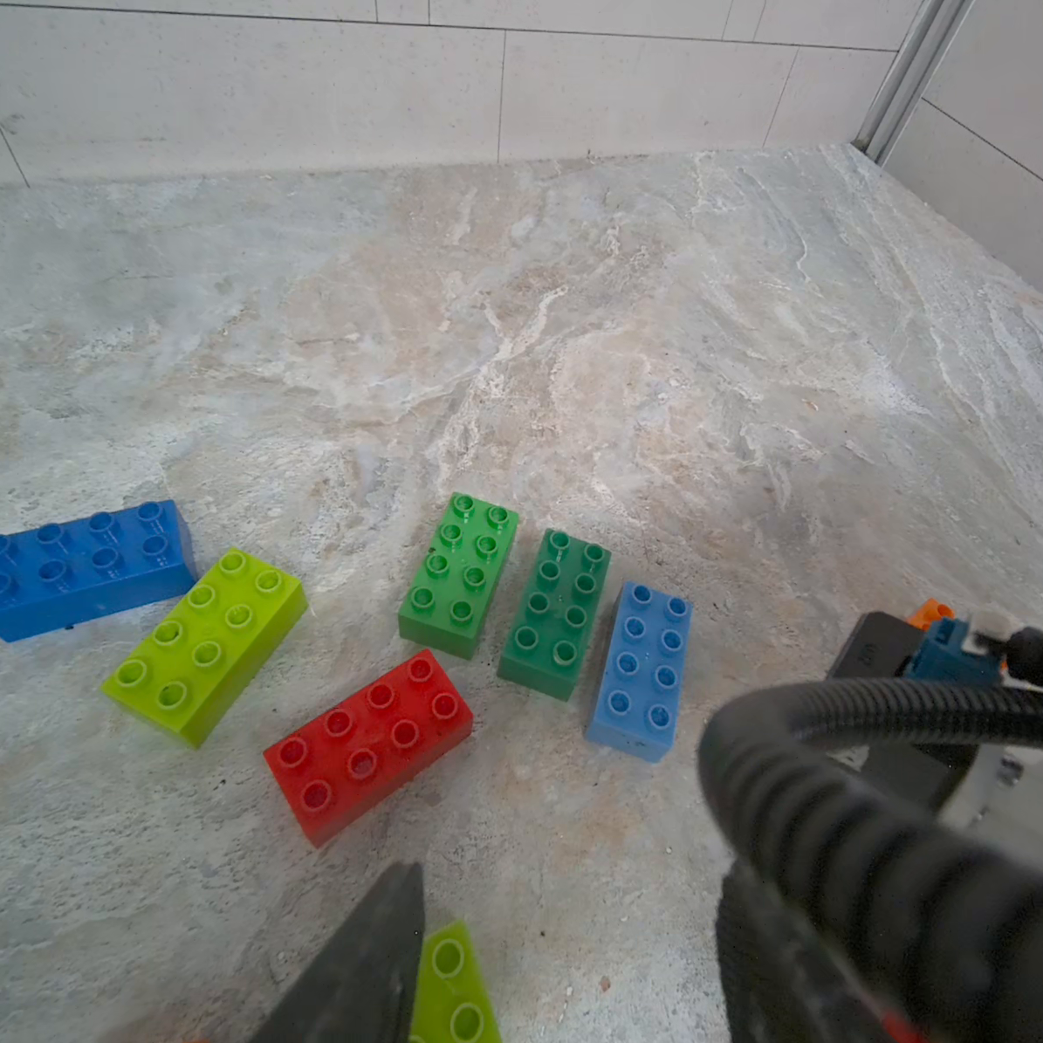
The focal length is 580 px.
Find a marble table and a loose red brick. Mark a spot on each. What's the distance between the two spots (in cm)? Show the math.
Marble table: pixel (574, 317), depth ≈ 37.7 cm
Loose red brick: pixel (366, 744), depth ≈ 19.7 cm
Gap across the image ≈ 21.3 cm
Depth gap = 37.7 - 19.7 = 18.0 cm
Distance = √(gap across the image² + depth gap²) = √(21.3² + 18.0²) = 27.9 cm
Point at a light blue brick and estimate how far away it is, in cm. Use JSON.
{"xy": [640, 670], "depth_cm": 23.0}
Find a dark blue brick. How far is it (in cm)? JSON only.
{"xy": [78, 566], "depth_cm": 21.1}
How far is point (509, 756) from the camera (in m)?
0.22
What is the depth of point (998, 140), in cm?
57.6
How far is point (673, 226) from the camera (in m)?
0.47
